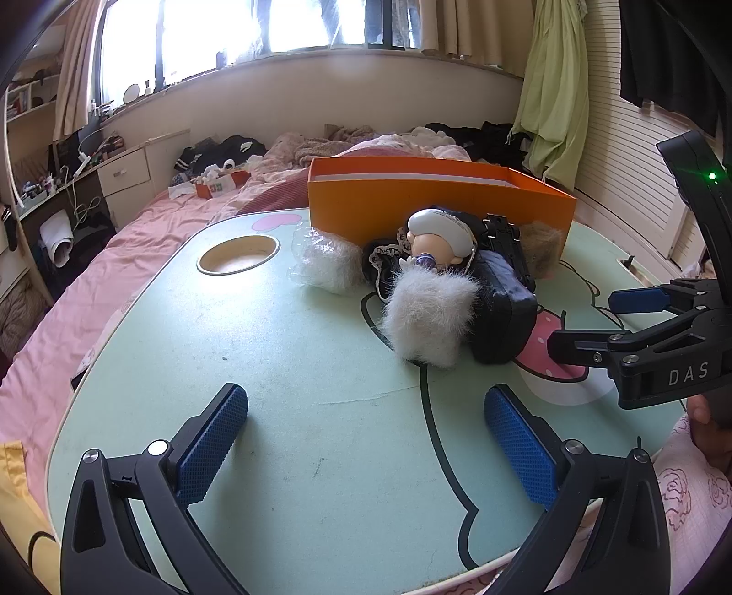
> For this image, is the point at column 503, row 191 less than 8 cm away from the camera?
No
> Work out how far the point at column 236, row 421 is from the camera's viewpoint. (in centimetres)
About 9.8 cm
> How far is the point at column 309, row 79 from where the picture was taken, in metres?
About 0.986 m
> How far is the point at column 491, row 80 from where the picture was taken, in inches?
About 37.5 in
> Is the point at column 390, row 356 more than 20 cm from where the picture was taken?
No
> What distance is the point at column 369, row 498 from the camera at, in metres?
About 0.084 m
